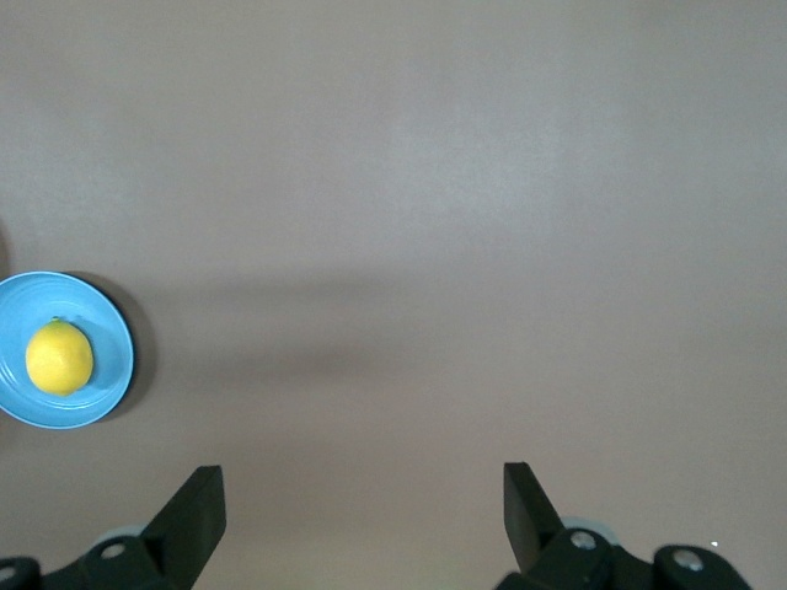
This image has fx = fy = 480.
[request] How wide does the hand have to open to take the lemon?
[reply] Close to 7.8 centimetres.
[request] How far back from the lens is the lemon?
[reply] Maybe 54.0 centimetres.
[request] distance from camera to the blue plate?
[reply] 58.7 centimetres.
